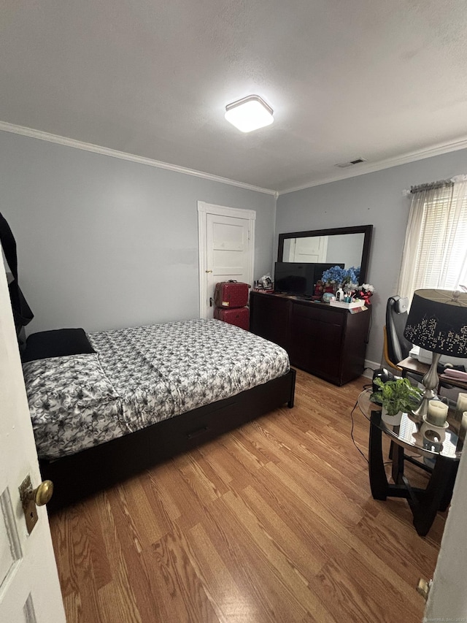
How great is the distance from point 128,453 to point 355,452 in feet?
5.34

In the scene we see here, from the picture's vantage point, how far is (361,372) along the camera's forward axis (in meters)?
3.05

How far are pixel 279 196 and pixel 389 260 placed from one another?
1.98 metres

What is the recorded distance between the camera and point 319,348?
9.68 ft

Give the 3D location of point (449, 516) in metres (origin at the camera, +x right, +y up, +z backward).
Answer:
(0.45, -0.43, -0.51)

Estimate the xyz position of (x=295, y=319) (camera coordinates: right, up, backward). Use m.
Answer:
(0.81, -0.11, -3.21)

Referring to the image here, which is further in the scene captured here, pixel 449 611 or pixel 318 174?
pixel 318 174

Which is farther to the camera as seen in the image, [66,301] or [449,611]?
[66,301]

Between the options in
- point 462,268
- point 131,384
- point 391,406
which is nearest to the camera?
point 391,406

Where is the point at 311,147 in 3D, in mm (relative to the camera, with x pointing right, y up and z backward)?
(758, 1579, -2369)

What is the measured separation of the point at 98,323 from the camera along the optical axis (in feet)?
9.21

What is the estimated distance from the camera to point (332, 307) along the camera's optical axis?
2773mm

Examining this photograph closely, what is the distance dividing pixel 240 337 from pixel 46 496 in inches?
83.6

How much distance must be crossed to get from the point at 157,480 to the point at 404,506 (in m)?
1.53

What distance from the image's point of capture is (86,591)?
1077 mm

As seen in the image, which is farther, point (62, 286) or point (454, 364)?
point (62, 286)

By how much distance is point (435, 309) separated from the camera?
1164 millimetres

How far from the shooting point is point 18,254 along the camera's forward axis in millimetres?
2277

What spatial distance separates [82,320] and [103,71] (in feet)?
7.08

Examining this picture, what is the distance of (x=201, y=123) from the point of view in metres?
1.99

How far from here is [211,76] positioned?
147 cm

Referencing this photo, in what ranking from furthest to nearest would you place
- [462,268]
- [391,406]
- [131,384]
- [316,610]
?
[462,268], [131,384], [391,406], [316,610]

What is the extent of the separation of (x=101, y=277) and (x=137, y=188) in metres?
1.10
